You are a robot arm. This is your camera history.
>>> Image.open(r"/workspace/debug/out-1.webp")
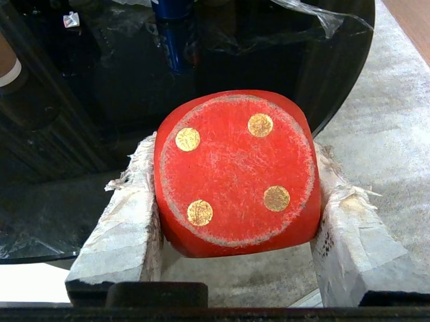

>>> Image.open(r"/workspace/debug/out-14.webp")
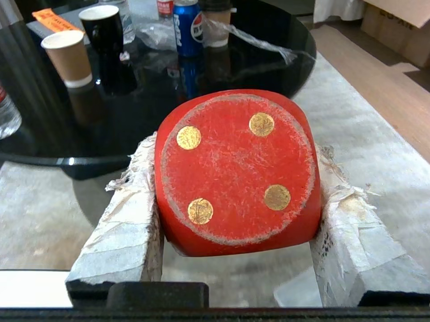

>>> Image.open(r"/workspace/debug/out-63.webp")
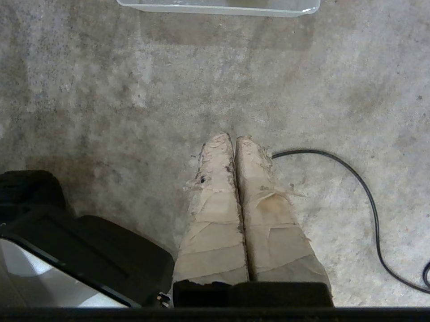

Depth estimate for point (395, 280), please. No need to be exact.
23 inches.
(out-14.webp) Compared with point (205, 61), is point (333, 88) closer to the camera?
No.
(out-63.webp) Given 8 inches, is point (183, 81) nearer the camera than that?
No.
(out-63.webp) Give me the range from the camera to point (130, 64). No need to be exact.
18 inches.
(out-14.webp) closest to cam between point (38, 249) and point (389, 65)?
Point (38, 249).
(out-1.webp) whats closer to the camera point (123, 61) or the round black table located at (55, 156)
The round black table located at (55, 156).
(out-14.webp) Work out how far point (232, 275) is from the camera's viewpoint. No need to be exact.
30 inches.
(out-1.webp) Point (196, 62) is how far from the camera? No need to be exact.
15 inches.
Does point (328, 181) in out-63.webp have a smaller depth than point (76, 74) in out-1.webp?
No.
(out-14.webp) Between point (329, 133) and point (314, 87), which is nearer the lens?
Point (329, 133).
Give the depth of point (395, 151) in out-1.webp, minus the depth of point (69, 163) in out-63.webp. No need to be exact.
11 inches.
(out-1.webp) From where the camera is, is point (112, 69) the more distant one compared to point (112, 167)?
Yes.
